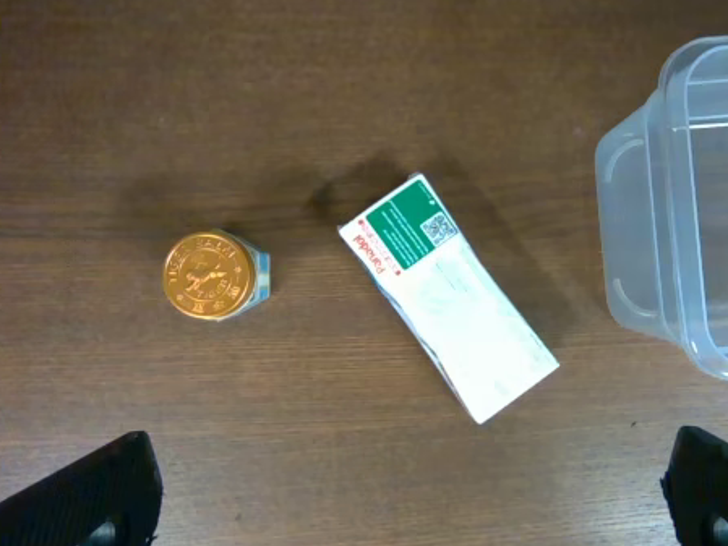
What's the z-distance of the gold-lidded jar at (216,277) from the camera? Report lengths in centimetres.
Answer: I'd say 24.1 cm.
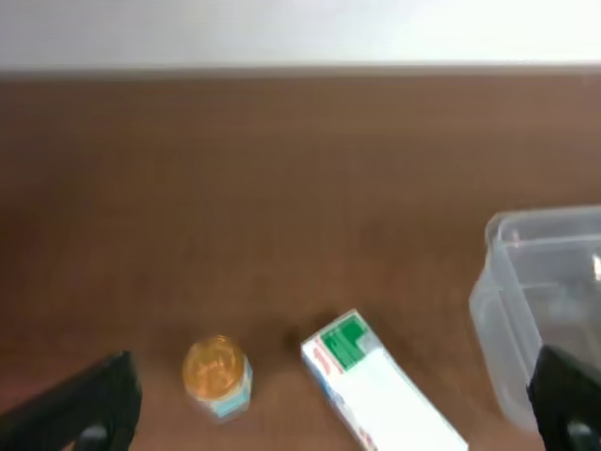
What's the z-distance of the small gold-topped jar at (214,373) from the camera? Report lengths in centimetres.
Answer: I'd say 27.1 cm.
